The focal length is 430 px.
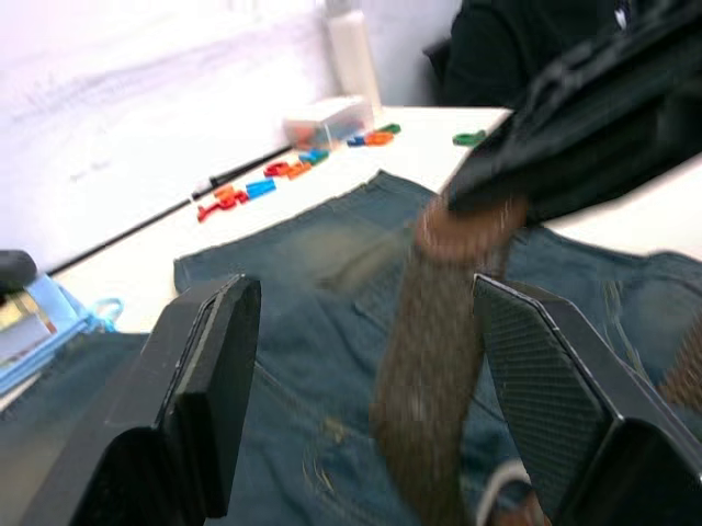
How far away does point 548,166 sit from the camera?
0.110m

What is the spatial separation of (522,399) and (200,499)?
0.056 m

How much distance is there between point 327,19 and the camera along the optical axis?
0.716m

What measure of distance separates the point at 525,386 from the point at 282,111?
0.715 meters

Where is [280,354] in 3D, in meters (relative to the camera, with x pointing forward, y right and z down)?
(0.305, -0.050, 0.067)

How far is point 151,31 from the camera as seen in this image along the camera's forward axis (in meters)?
0.558

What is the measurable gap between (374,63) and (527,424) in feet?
2.530

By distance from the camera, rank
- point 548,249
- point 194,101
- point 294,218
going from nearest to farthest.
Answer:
point 548,249 < point 294,218 < point 194,101

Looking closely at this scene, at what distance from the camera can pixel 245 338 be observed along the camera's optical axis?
0.267ft

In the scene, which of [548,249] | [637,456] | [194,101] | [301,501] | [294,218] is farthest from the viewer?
[194,101]

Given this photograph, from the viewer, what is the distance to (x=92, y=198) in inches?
21.57

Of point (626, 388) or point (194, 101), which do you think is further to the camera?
point (194, 101)

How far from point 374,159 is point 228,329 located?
571 millimetres

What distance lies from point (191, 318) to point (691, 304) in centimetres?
29.0

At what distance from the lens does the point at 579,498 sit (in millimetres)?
62

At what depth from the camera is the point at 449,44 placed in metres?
0.844

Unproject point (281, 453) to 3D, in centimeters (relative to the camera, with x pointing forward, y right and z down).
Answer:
(24.5, -4.0, 11.1)

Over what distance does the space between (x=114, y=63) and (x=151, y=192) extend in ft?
0.550

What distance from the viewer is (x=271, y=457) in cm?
24.4

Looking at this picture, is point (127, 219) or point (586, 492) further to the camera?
point (127, 219)

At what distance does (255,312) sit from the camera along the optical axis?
91 millimetres

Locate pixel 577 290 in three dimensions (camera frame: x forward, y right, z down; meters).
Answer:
(0.298, 0.159, 0.022)

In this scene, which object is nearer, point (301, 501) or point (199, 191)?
point (301, 501)
